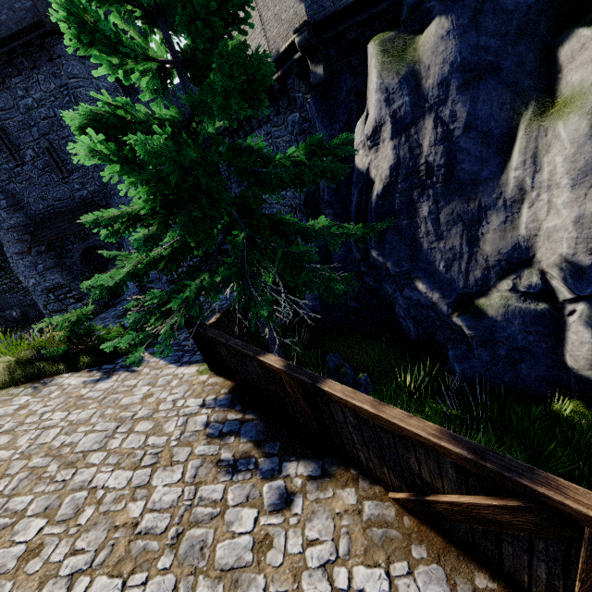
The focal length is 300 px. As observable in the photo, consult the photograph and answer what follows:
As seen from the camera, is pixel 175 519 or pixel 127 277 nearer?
pixel 175 519

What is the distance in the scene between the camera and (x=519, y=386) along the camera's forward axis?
19.4 ft

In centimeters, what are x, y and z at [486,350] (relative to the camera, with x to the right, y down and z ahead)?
(390, 111, 607)

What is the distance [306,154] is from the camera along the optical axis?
17.9ft

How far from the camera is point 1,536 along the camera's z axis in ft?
12.5

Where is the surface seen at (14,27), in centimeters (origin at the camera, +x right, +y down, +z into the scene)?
(-1356, -1294, 1425)

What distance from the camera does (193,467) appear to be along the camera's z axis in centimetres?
442

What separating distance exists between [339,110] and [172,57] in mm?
5106

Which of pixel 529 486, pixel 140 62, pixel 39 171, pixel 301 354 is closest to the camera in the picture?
pixel 529 486

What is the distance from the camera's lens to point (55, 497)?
4242 millimetres

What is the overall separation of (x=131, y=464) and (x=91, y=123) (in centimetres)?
505

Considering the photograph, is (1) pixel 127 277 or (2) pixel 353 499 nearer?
(2) pixel 353 499

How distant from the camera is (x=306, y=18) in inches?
311

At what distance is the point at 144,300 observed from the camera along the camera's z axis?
649 centimetres

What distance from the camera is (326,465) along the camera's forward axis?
13.7 ft

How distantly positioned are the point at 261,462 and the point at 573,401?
5379 millimetres

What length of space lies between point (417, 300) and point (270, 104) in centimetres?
1013

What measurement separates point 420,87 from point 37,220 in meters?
22.7

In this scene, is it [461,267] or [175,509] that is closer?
[175,509]

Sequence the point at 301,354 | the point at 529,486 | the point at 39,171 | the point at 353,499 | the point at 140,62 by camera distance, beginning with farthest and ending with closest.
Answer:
the point at 39,171
the point at 301,354
the point at 140,62
the point at 353,499
the point at 529,486

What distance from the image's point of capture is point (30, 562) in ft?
11.5

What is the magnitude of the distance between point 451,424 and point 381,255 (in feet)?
12.5

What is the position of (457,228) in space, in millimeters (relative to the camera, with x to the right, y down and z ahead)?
(3402, -1413, 6238)
